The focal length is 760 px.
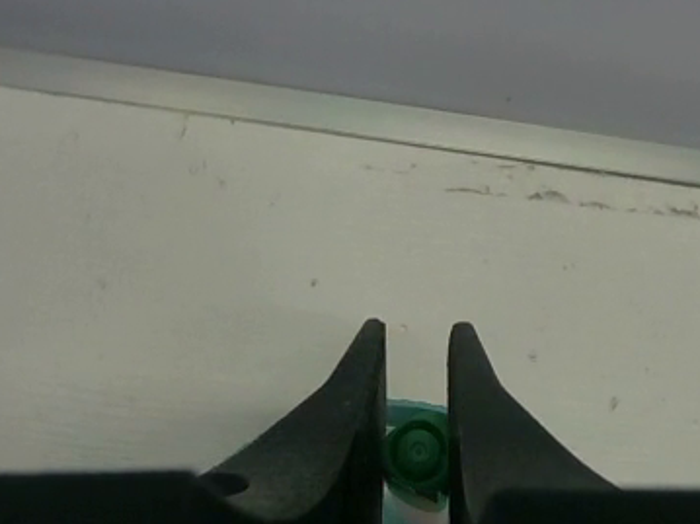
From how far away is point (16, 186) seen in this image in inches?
13.74

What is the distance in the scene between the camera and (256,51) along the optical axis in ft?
1.206

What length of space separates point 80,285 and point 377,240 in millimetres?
128

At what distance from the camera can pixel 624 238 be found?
367 mm

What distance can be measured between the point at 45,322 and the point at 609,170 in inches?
10.88

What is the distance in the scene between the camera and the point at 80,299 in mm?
338

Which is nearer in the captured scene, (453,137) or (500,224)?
(500,224)

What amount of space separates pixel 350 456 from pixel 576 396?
27.9cm

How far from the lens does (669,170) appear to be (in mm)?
393

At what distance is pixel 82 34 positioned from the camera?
1.204 feet

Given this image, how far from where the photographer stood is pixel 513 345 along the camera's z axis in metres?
0.347

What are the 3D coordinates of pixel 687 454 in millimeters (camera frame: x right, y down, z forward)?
(159, 91, 340)

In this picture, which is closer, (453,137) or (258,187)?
(258,187)

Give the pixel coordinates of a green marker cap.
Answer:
(414, 452)

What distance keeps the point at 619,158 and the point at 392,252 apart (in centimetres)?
13.8

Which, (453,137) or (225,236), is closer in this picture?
(225,236)

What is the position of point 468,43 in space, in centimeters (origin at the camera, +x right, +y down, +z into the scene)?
(5.5, -10.1, 34.5)

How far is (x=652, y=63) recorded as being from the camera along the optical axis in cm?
34.1
